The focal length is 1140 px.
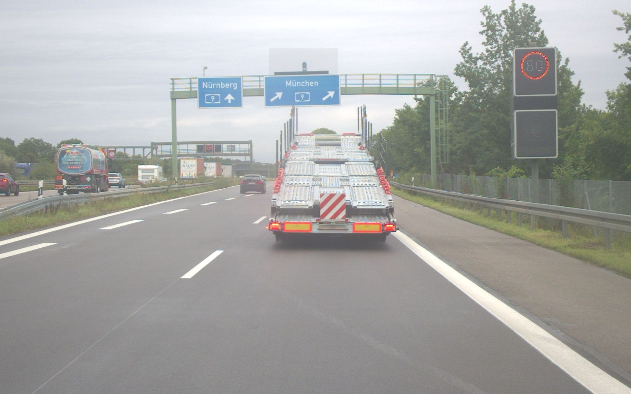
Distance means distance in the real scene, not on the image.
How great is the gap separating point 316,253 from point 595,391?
44.7 feet

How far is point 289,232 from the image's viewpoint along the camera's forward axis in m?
21.8

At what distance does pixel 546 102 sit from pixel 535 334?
2748cm

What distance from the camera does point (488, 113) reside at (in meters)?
67.3

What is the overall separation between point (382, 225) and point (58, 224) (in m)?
13.2

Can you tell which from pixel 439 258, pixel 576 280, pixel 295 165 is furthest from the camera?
pixel 295 165

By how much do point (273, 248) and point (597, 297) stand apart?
9651 mm

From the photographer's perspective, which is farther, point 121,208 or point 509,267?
point 121,208

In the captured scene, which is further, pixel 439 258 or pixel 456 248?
pixel 456 248

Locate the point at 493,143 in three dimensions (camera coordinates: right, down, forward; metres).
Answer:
(11.74, -3.49, 75.48)

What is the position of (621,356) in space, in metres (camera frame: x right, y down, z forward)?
(2.62, 1.35, 9.80)

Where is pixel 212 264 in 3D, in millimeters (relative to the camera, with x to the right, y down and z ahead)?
(-1715, 1114, 19122)

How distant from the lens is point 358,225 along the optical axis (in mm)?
21973

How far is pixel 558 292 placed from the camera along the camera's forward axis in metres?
15.3

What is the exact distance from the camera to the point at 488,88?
216 ft

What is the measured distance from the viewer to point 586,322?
40.1 feet

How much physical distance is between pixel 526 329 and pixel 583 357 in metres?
1.64

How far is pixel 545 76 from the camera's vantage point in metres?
37.6

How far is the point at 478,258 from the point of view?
20936mm

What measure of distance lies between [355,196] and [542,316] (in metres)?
9.35

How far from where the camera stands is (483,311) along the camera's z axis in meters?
12.8

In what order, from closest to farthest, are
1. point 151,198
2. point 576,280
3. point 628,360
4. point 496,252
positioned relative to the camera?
1. point 628,360
2. point 576,280
3. point 496,252
4. point 151,198

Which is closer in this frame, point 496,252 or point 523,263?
point 523,263
